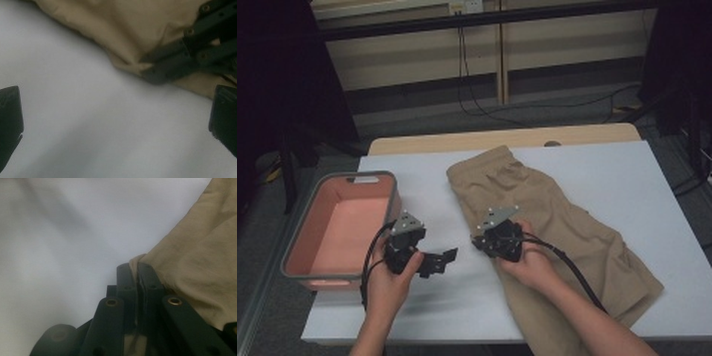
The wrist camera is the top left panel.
Q: Need depth of the point at 143,44 from the camera. Report lengths in millimeters. Use a full sentence.
A: The image puts the point at 143,44 at a depth of 174 millimetres.
Q: Which is farther out, the point at 214,50 or the tan cloth at pixel 108,0? Use a full sentence.
A: Looking at the point at 214,50 and the tan cloth at pixel 108,0, the one further back is the tan cloth at pixel 108,0.
Q: Tell me the distance from the viewpoint to the point at 192,177. Report lengths in millimeters. Use a full sentence.
A: The z-distance from the camera to the point at 192,177 is 152 millimetres.
Q: What is the depth value of the point at 110,85? Report lengths in millimeters. Use a full sentence.
A: From the viewpoint of this photo, the point at 110,85 is 176 millimetres away.
Q: How far back from the lens is the point at 226,9? Report lengths in millimeters. Use a full sentence.
A: The point at 226,9 sits 156 millimetres from the camera.
Q: Depth of the point at 148,71 from the viewer? Report lengths in millimeters. Use a full sentence.
A: Relative to the camera, the point at 148,71 sits at a depth of 167 millimetres.
Q: Does the point at 33,75 fall at a range of less than 320 millimetres from the camera?
A: Yes.
